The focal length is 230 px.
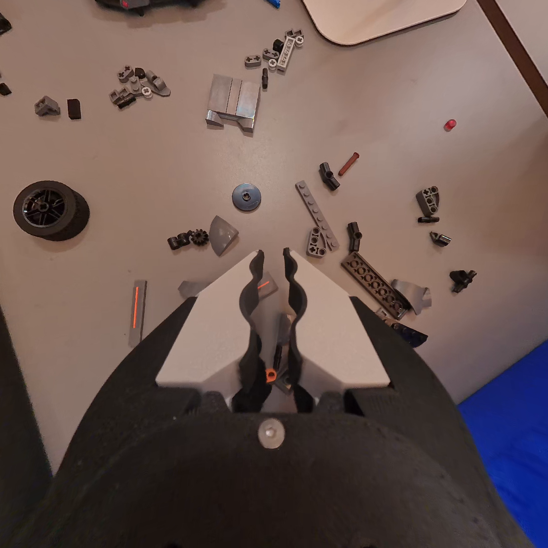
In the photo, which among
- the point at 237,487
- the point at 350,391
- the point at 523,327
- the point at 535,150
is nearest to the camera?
the point at 237,487

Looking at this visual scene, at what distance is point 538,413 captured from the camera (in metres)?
0.137

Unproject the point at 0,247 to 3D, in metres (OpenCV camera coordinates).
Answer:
(-0.206, -0.020, 0.173)

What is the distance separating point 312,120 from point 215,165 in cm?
9.7

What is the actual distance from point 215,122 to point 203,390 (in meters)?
0.211

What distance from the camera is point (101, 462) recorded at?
4.8 cm

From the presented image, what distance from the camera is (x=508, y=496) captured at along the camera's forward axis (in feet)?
0.354

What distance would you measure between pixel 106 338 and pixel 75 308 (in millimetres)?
33

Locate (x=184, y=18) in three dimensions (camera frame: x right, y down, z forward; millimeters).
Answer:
(-82, -234, 211)

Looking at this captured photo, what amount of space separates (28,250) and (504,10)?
49.9 cm

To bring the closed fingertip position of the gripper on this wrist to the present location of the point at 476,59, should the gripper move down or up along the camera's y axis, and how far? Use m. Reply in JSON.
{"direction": "up", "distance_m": 0.197}

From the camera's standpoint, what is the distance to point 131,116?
0.195m

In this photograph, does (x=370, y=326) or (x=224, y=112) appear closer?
(x=370, y=326)

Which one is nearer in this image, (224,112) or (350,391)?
(350,391)

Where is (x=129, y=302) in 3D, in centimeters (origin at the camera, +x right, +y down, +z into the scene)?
(-11.0, 2.2, 17.5)

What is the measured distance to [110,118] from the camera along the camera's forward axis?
193 mm

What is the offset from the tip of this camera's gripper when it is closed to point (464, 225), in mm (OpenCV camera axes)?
(168, -28, 50)

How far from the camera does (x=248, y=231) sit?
0.189 meters

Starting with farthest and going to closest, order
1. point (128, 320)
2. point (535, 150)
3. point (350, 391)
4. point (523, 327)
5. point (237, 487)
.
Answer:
point (535, 150), point (523, 327), point (128, 320), point (350, 391), point (237, 487)

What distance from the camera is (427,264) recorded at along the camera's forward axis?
19.5 centimetres

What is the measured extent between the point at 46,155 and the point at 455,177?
0.349 metres

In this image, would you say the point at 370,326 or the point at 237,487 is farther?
the point at 370,326

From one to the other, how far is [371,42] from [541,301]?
0.282 m

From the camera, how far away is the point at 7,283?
170mm

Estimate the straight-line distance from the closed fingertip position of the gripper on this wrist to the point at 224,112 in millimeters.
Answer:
135

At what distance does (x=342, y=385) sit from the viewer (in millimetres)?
63

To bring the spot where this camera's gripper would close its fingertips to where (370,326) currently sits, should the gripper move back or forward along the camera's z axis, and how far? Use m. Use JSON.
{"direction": "back", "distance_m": 0.072}
